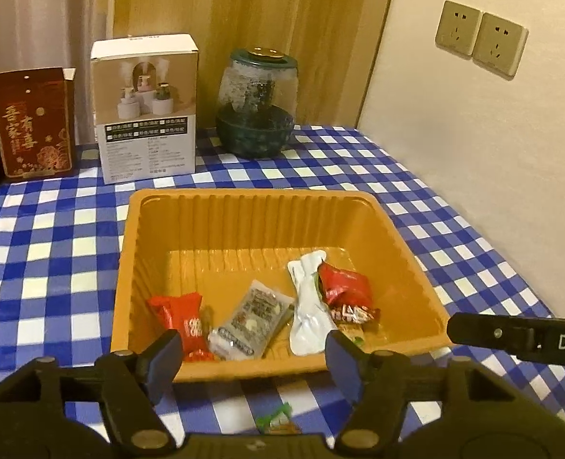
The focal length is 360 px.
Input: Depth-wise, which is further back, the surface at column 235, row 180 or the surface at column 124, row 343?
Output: the surface at column 235, row 180
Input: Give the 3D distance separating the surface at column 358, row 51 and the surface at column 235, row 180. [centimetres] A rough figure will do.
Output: 39 cm
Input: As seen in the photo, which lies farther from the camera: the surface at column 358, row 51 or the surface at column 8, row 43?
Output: the surface at column 8, row 43
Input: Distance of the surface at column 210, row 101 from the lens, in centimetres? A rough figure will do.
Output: 57 cm
